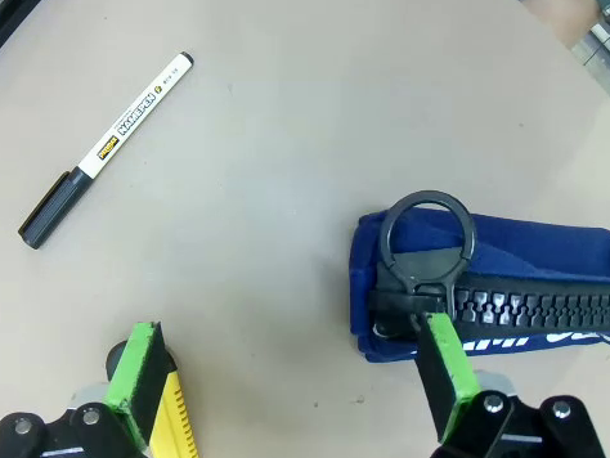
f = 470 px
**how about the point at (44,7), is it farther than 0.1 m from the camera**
Yes.

